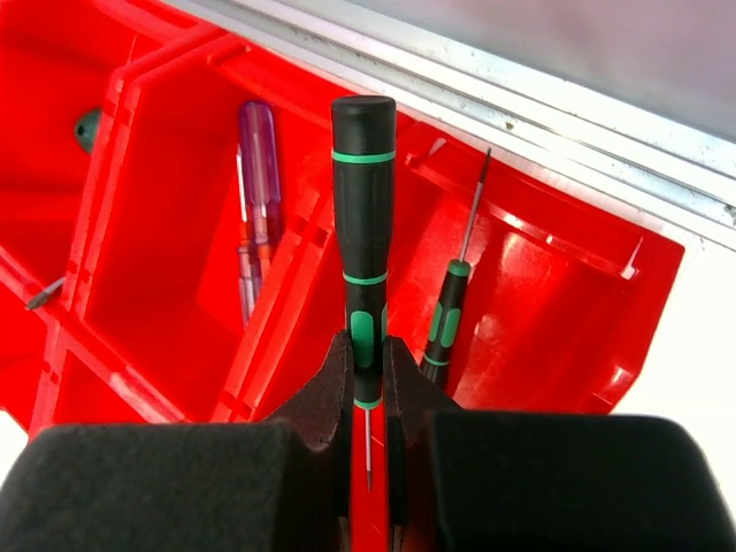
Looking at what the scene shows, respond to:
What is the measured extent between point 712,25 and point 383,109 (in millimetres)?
171

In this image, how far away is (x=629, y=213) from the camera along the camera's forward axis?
20.8 centimetres

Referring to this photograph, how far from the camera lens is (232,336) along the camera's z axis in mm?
291

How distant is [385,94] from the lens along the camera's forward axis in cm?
25.4

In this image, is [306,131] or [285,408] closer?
[285,408]

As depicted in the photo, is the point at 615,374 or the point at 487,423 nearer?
the point at 487,423

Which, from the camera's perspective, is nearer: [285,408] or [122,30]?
[285,408]

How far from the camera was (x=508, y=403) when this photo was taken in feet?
0.741

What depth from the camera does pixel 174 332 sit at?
0.894ft

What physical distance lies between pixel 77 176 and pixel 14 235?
0.062m

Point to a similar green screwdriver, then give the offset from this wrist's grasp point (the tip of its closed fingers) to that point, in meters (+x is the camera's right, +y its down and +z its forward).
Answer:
(443, 316), offset (0.034, -0.006, 0.059)

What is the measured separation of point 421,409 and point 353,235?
2.00 inches

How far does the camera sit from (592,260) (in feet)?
0.534

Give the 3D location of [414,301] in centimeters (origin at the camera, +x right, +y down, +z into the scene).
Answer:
(2.2, 1.2, 24.1)

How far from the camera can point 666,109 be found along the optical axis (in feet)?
0.652

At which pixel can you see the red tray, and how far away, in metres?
(552,299), 0.211 metres

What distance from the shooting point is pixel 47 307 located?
0.818 ft

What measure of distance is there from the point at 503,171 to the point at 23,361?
0.397 m

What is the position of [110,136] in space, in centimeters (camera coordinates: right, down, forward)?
(-12.7, -6.9, 21.7)
